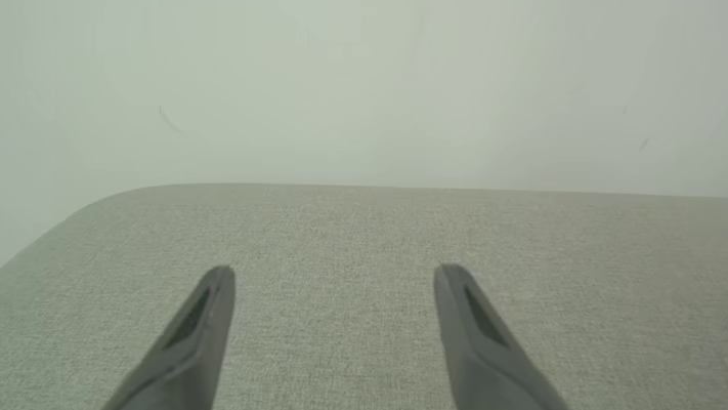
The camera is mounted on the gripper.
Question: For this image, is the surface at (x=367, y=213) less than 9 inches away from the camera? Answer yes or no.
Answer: no

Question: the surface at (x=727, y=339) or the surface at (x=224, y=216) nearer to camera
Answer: surface at (x=727, y=339)

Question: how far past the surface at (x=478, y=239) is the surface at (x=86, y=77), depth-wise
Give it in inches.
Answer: 10.6

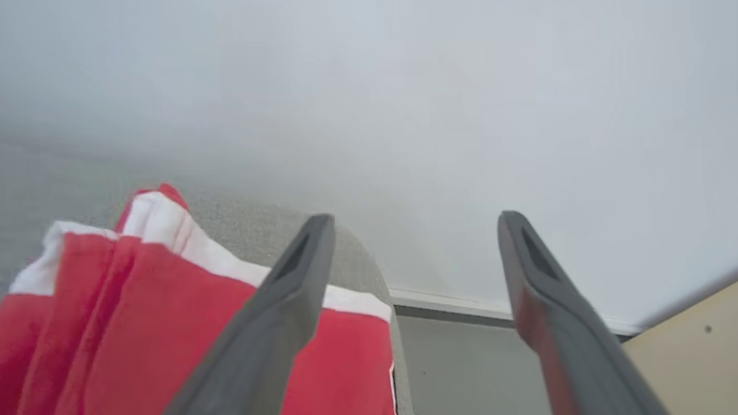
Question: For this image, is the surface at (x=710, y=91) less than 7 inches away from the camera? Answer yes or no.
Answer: no

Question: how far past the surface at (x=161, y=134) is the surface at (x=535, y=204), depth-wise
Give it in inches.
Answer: 3.0

